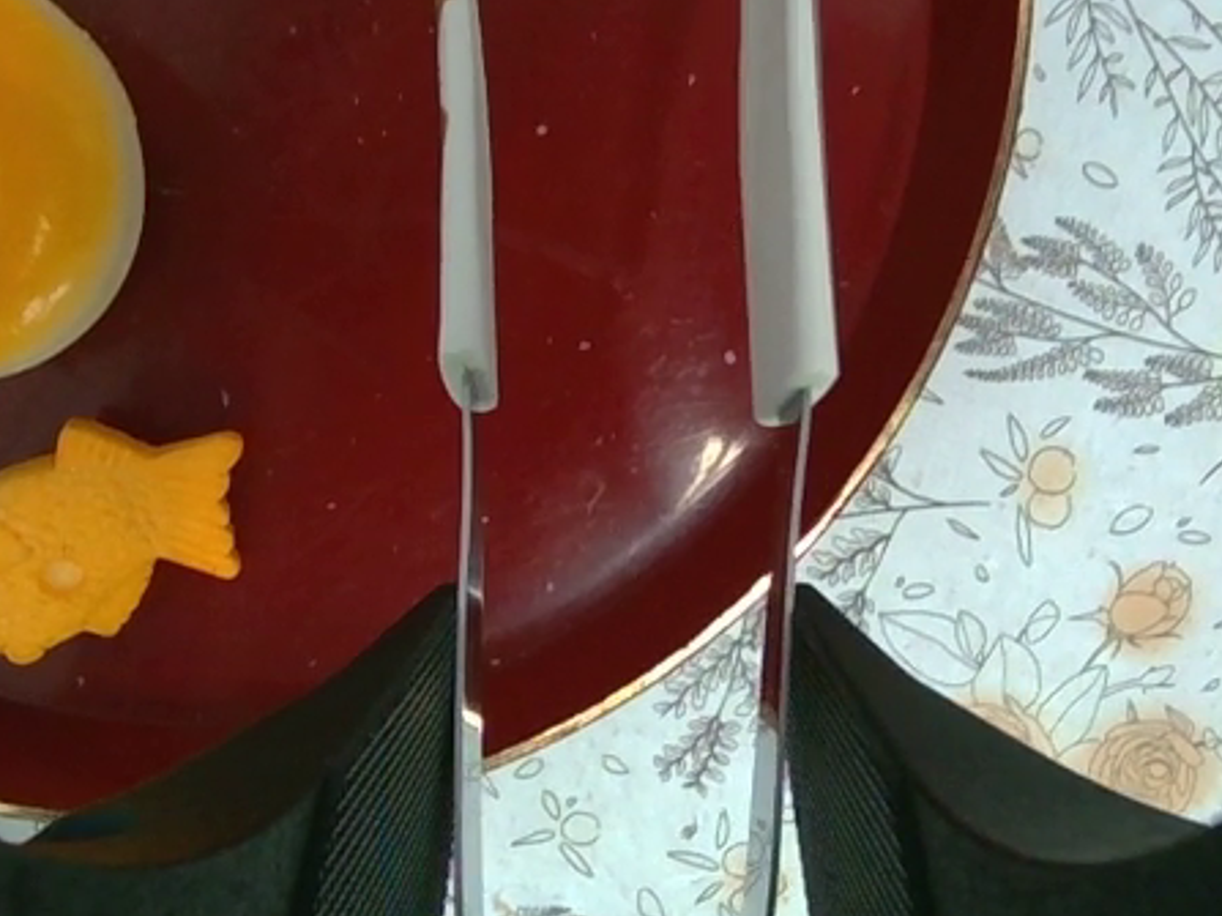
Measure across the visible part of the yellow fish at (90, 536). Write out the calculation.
Physical size ≈ 3.4 cm
Edges: (50, 453), (130, 617)
Apparent size = sqrt((130 - 50)^2 + (617 - 453)^2) = 182 px
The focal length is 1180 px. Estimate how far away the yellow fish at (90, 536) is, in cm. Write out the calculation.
Distance from the camera = focal length * physical size / apparent size = 1180 * 3.4 / 182 = 22.0 cm
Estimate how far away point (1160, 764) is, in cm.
26.2
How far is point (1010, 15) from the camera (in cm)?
20.7
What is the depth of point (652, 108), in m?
0.225
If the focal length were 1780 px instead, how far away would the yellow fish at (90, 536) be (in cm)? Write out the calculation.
Distance from the camera = focal length * physical size / apparent size = 1780 * 3.4 / 182 = 33.3 cm
